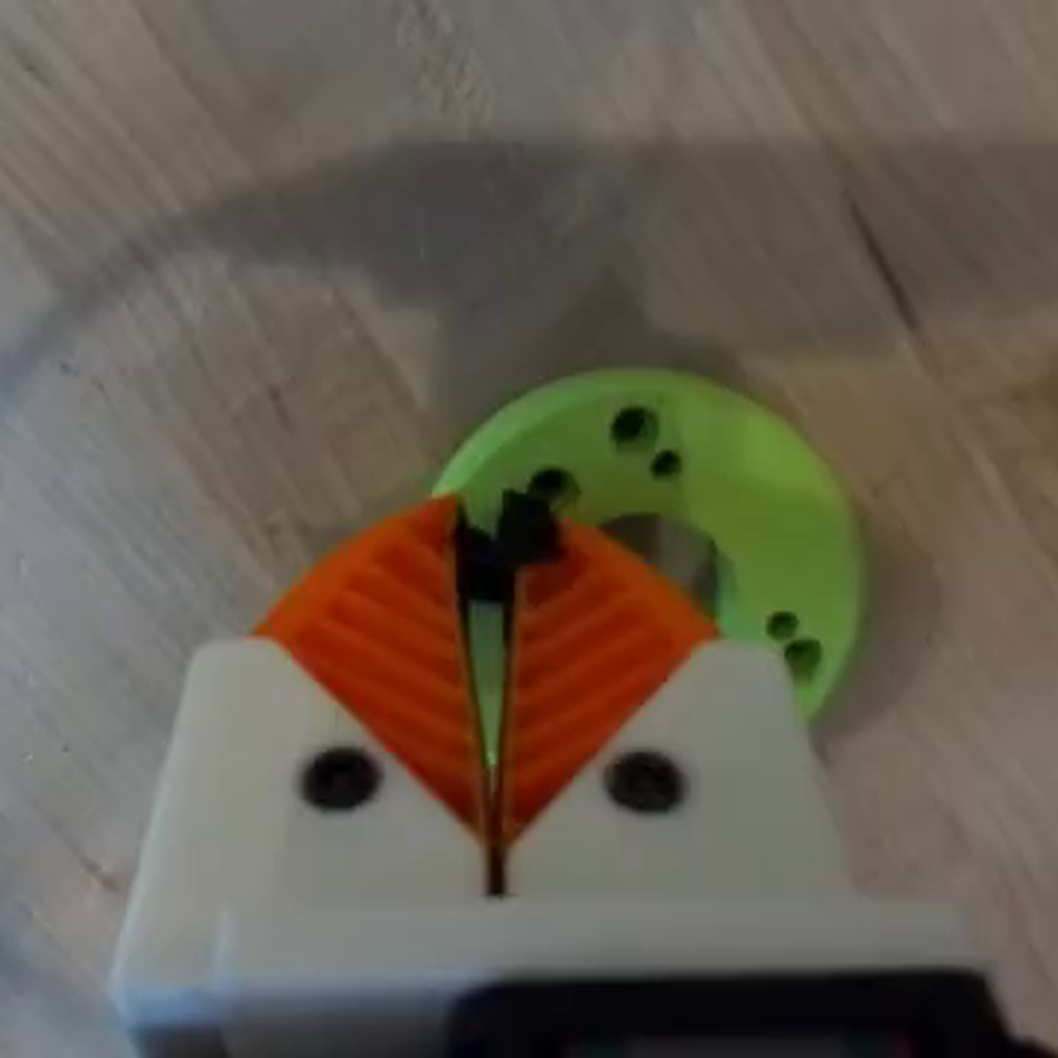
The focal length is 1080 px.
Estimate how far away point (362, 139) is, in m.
0.208
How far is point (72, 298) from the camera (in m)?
0.212
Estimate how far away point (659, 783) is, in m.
0.128
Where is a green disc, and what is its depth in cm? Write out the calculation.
Location: (621, 442)
Edges: (513, 403), (859, 603)
Apparent size = sqrt((859 - 513)**2 + (603 - 403)**2) = 400 px
Physical size ~ 7.9 cm
Distance from the camera = focal length * physical size / apparent size = 1080 * 7.9 / 400 = 21.3 cm
